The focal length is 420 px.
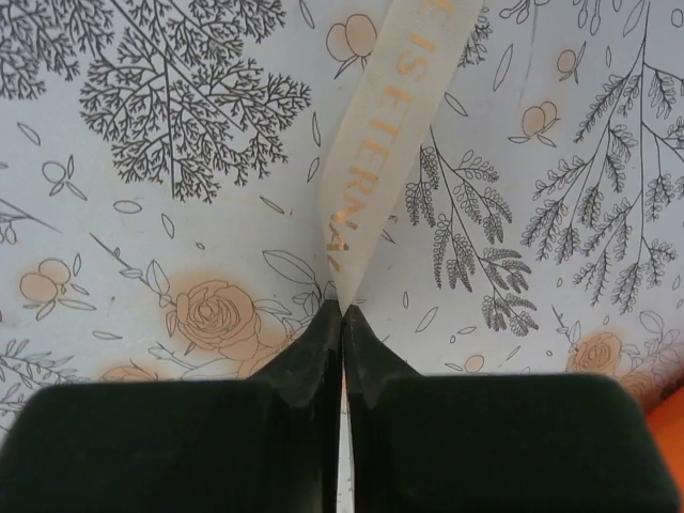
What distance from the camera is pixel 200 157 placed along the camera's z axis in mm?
122

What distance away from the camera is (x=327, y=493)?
0.076 meters

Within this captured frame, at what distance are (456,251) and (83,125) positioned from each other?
4.92 inches

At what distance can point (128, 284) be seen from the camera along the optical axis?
0.132m

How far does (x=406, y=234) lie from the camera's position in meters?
0.147

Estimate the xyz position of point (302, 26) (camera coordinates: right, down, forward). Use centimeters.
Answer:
(-1.0, -6.4, 11.5)

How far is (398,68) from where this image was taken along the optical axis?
12.4 centimetres

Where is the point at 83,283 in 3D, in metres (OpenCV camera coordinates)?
(-0.078, 0.008, 0.128)

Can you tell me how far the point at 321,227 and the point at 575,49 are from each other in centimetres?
10.1

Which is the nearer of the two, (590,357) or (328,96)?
(328,96)

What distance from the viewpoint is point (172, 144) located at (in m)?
0.119

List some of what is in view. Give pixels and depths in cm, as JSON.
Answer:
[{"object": "ribbon", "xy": [369, 139], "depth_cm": 13.1}]

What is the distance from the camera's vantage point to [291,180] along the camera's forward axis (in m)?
0.130

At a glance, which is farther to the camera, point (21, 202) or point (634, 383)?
point (634, 383)

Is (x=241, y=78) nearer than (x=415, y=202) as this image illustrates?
Yes

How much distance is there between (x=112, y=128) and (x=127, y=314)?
5.8 centimetres

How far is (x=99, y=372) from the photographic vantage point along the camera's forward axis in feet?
0.462

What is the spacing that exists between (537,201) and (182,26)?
12.9 cm
